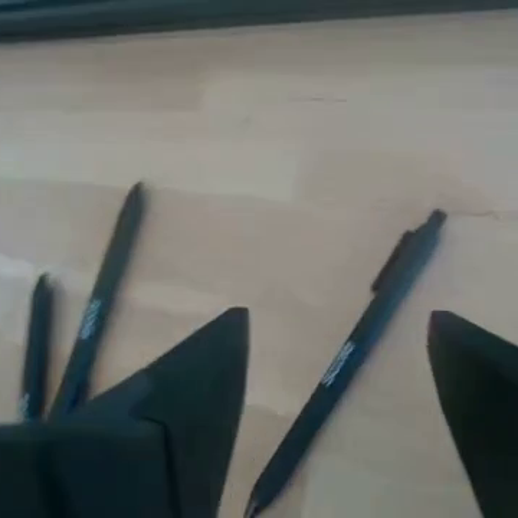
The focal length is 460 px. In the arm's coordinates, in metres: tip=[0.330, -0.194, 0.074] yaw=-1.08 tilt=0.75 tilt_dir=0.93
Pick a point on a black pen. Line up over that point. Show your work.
Black pen: pixel (347, 350)
Where the gripper would land: (405, 366)
Offset right in the image ≈ -0.022 m
Offset up in the image ≈ 0.006 m
Image right, in the arm's axes = (cos(yaw), sin(yaw)) = (cos(-1.08), sin(-1.08)) = (0.471, -0.882)
Image up, in the arm's axes = (-sin(yaw), cos(yaw)) = (0.882, 0.471)
Move = offset right * image right + offset up * image up = -0.022 * (0.471, -0.882) + 0.006 * (0.882, 0.471) = (-0.005, 0.022) m
Target = tip + move = (0.330, -0.194) + (-0.005, 0.022) = (0.325, -0.172) m
Length of the move = sqrt((-0.005)^2 + 0.022^2) = 0.023 m
Lined up before moving (within 0.02 m)? 0.023 >= 0.02, so no
